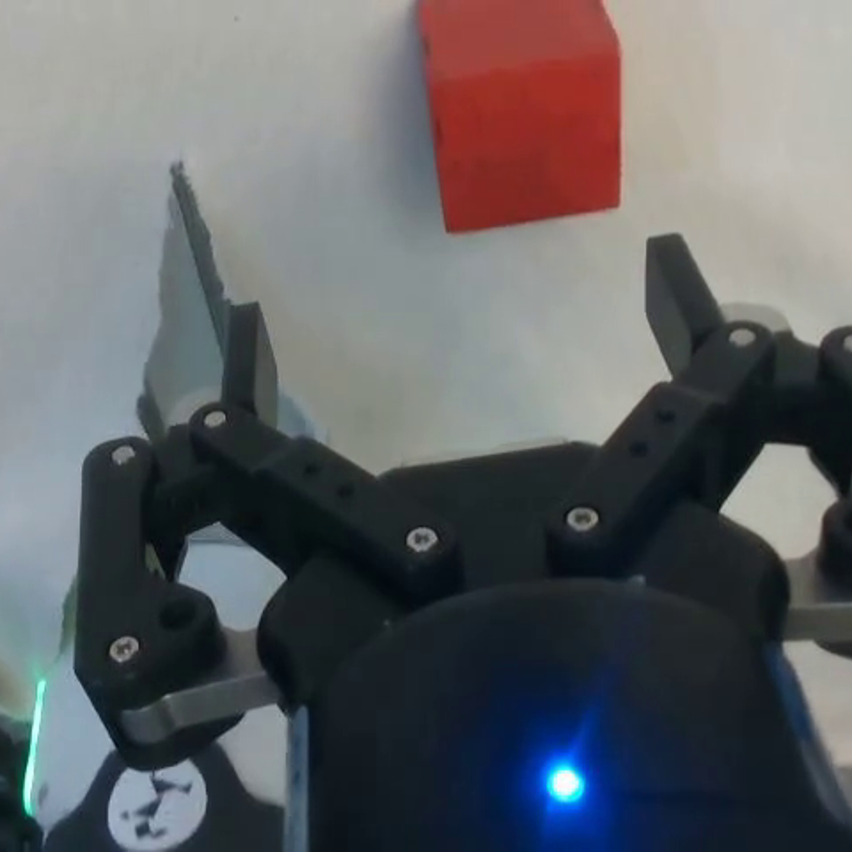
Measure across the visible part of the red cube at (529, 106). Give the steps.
Physical span ≈ 4.8 cm
Opposite edges: (431, 117), (620, 97)
Span in pixels = sqrt((620 - 431)^2 + (117 - 97)^2) = 190 px
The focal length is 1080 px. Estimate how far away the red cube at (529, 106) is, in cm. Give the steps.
Distance from the camera = focal length * physical span / span in pixels = 1080 * 4.8 / 190 = 27.3 cm
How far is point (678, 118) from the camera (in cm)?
33.8
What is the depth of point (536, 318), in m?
0.393
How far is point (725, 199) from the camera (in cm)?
35.8
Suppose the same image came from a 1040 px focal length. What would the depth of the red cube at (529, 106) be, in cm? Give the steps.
Distance from the camera = focal length * physical span / span in pixels = 1040 * 4.8 / 190 = 26.3 cm
